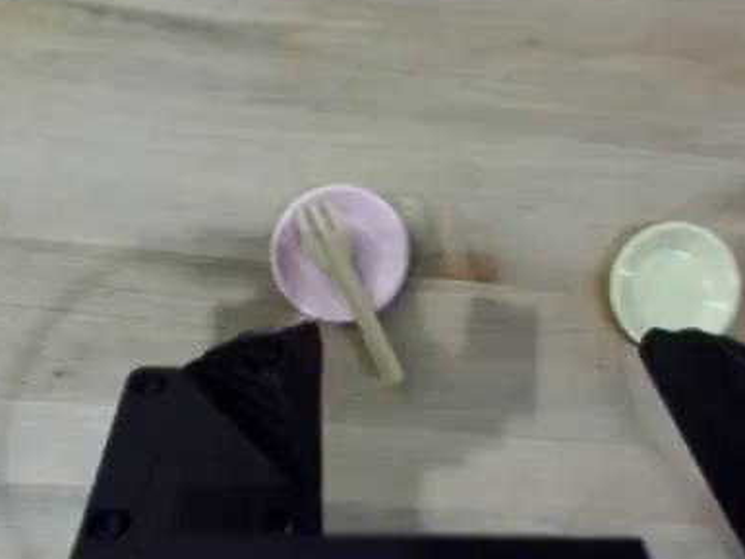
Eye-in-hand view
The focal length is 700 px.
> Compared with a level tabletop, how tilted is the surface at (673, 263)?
3 degrees
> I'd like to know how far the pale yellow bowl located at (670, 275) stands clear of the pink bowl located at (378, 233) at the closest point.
12.0 centimeters
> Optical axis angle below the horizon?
82 degrees
